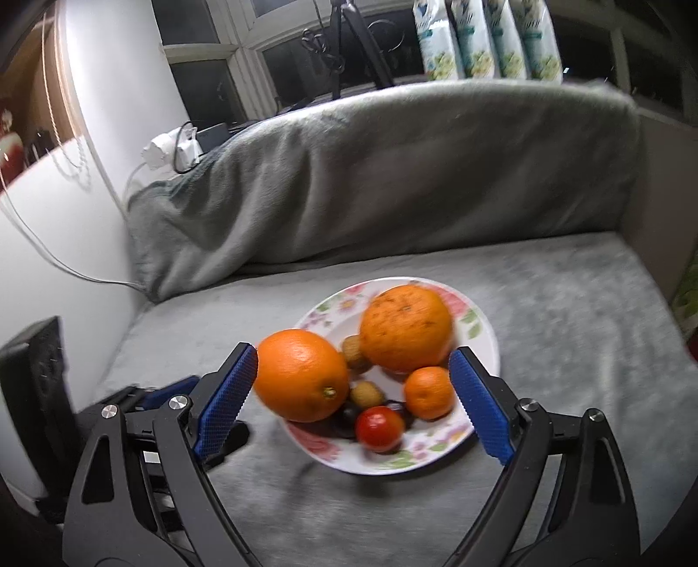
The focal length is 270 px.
The surface at x=364, y=161 sits 10.3 in from the camera.
Between the surface at x=457, y=336 and the surface at x=186, y=143, the one more in the foreground is the surface at x=457, y=336.
The surface at x=336, y=394 has a depth from the camera of 5.9 in.
